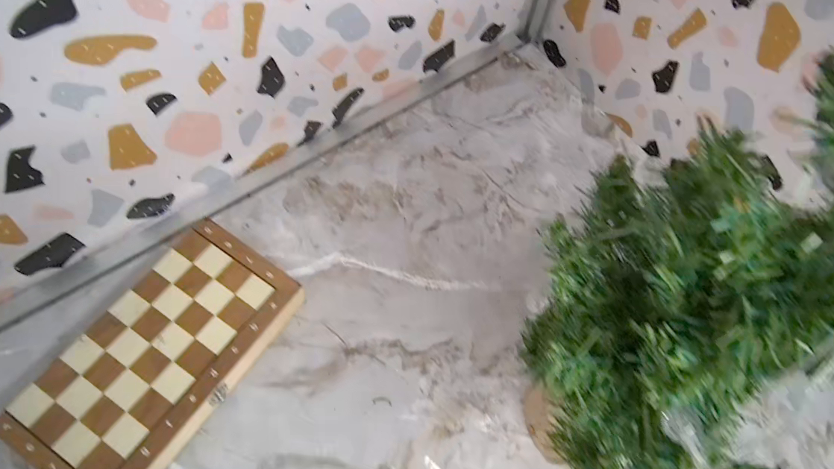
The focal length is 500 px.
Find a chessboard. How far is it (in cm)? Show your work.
Pixel: (107, 416)
Endpoints: (98, 317), (209, 413)
Size in the image = sqrt((209 - 98)^2 + (413 - 317)^2) = 147 px
True size ≈ 12.8 cm
Distance = focal length * true size / size in the image = 500 * 12.8 / 147 = 43.5 cm
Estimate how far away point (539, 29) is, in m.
0.735
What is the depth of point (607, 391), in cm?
26.8
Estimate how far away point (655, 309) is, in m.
0.256
